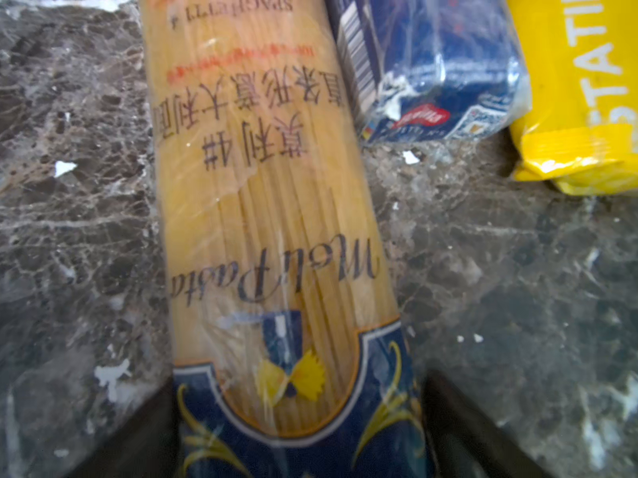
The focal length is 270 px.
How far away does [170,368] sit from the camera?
97mm

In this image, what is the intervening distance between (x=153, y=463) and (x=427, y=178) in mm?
140

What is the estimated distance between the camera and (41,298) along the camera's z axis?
9.4 cm

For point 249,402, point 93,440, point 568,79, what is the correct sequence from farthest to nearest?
point 568,79, point 93,440, point 249,402

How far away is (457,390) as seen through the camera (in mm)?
84

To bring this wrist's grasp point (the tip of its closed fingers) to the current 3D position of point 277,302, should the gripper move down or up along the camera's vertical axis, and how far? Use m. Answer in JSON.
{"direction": "up", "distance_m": 0.032}

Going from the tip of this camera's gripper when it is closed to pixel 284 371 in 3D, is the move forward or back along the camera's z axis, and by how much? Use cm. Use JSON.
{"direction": "back", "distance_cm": 2.5}

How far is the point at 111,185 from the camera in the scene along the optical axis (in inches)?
4.12

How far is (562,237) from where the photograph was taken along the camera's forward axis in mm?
133

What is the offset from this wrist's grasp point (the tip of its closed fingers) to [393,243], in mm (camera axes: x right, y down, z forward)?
(38, -46, 24)

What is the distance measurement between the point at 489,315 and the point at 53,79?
8.31 inches

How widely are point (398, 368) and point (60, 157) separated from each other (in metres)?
0.145

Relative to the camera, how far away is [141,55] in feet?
0.380

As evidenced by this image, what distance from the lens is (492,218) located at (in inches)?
5.08

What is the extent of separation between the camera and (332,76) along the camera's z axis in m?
0.094

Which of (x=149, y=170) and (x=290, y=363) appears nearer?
(x=290, y=363)

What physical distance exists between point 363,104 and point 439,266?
0.072 metres

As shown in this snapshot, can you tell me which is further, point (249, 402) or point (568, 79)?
point (568, 79)

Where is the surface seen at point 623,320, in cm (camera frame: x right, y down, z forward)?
(13.7, 3.4, 13.0)

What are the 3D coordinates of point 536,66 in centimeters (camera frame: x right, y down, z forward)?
(9.5, -7.1, 12.1)

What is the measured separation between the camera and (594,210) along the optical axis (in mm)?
138

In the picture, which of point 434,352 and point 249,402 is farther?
point 434,352

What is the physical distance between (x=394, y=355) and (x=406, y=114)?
7.9cm

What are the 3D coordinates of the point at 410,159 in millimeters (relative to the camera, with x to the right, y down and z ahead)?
(43, -35, 128)

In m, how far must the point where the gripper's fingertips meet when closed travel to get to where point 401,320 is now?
0.047

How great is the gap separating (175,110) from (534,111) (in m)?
0.143

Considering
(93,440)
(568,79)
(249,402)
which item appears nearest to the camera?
(249,402)
